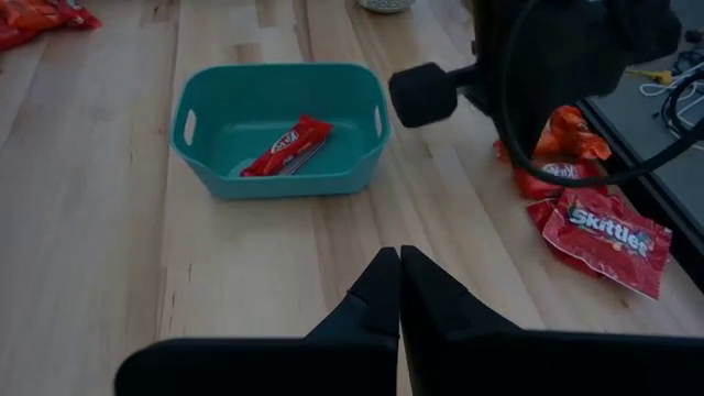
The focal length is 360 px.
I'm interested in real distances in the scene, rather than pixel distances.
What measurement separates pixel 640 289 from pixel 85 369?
0.365m

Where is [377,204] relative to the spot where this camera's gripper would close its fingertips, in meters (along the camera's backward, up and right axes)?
(-0.184, 0.015, 0.007)

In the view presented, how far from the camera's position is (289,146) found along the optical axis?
0.306 metres

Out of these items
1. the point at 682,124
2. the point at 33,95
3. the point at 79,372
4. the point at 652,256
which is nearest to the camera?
the point at 79,372

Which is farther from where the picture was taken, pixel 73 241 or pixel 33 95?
pixel 33 95

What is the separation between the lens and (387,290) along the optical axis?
0.075 meters

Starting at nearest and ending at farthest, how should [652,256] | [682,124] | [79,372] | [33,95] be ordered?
[79,372] → [652,256] → [33,95] → [682,124]

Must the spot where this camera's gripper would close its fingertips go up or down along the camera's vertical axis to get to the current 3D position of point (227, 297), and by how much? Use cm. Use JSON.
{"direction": "down", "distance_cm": 4.8}

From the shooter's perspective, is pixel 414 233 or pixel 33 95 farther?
pixel 33 95

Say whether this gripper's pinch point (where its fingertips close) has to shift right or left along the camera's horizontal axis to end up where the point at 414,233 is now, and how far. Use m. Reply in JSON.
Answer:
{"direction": "right", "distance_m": 0.034}

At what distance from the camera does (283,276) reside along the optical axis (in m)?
0.254

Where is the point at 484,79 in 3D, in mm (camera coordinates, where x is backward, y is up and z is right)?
(-238, 81, 86)

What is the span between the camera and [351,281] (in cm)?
25.5

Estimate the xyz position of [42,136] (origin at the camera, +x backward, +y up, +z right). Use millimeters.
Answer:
(-316, 57, -282)

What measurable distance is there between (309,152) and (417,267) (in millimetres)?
243

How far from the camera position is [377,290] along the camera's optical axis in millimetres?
75

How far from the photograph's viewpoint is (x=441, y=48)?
1.386ft

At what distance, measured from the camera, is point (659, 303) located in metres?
0.256

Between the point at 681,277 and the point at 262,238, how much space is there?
0.320 metres

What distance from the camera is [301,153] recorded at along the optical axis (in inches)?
12.22

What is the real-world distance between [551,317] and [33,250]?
37.3cm

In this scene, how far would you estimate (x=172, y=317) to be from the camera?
0.768ft

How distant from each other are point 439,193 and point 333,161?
96 millimetres

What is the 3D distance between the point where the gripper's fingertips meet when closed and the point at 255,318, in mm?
161

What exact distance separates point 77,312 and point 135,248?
5.3 centimetres

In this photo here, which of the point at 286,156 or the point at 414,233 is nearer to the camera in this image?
the point at 414,233

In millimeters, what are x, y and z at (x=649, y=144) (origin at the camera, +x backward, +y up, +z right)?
(-1567, 246, 1300)
